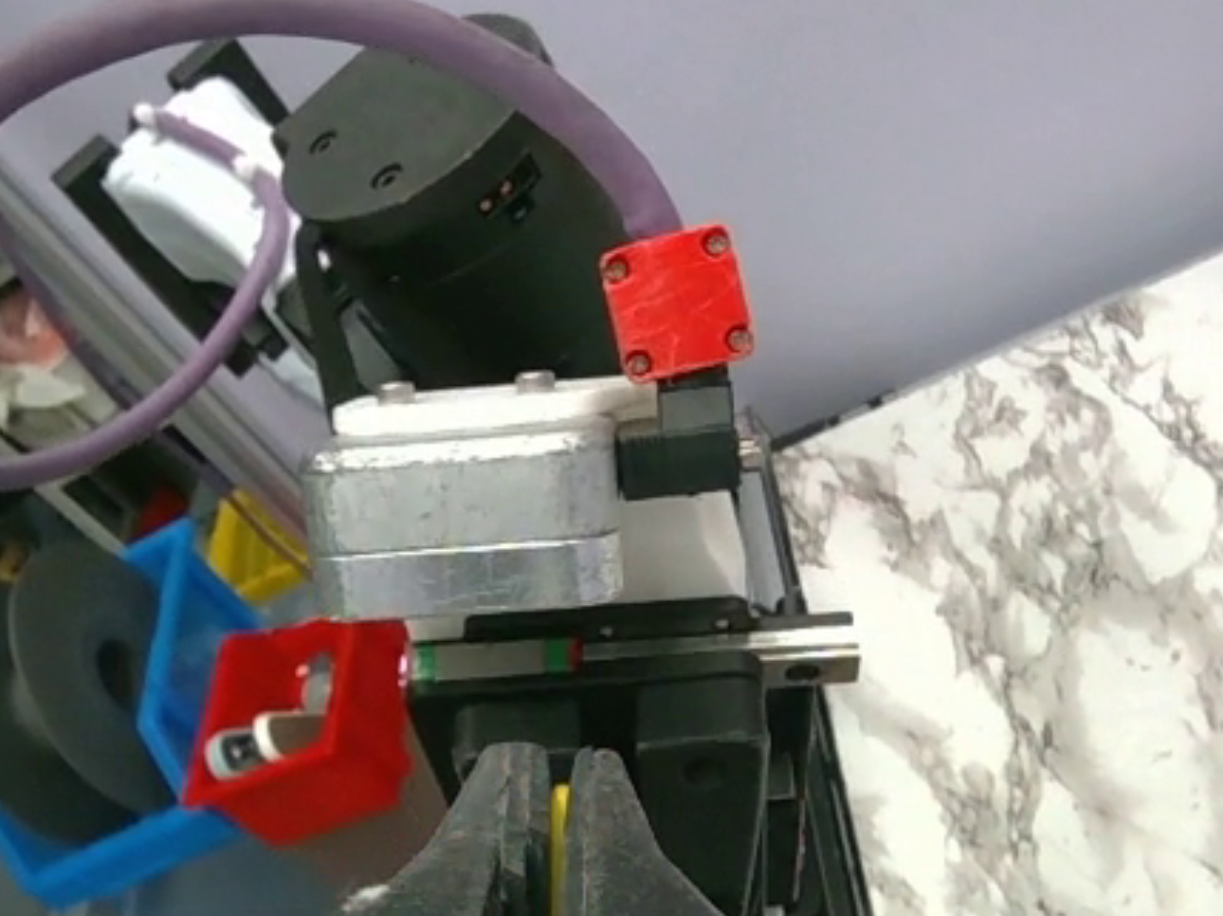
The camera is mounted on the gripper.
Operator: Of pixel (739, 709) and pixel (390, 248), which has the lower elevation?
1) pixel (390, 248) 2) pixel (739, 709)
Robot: 2
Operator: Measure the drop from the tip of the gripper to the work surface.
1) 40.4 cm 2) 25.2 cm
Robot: 1
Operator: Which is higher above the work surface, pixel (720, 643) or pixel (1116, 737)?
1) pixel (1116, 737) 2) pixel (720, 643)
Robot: 2
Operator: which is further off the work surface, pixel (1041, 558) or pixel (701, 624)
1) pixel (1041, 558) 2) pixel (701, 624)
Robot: 2
